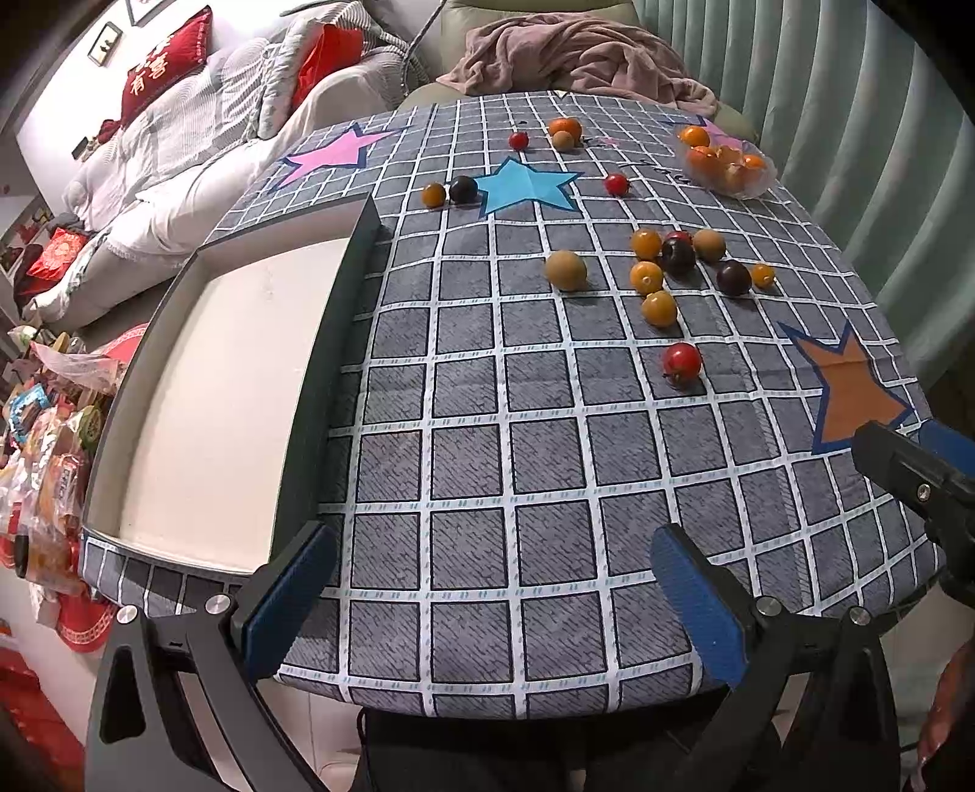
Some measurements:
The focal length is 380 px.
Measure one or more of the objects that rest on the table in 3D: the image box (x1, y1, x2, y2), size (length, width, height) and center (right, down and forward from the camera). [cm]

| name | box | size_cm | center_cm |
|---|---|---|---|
| red cherry tomato | [663, 342, 702, 386] | [2.1, 1.9, 1.6] | [10.6, -1.7, 18.8] |
| brown round fruit | [641, 290, 678, 328] | [2.3, 1.7, 1.6] | [10.3, -5.1, 20.8] |

